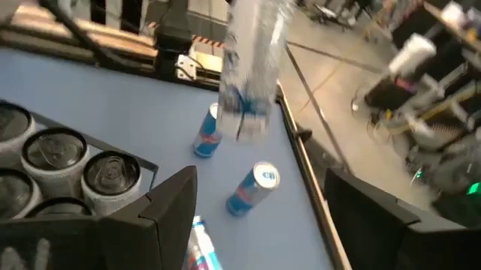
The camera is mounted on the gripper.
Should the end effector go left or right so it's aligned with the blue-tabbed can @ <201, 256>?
Going by the photo, left.
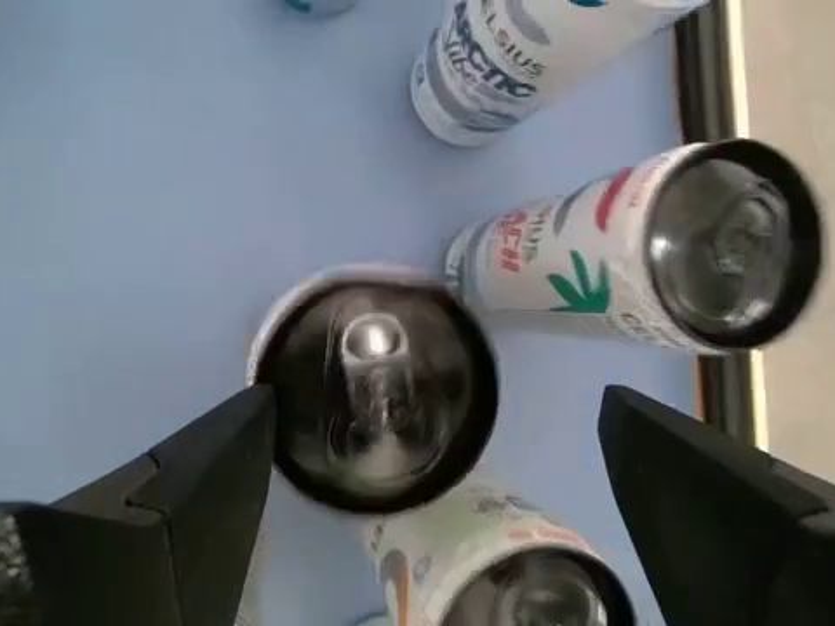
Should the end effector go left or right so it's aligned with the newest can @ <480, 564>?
Going by the photo, right.
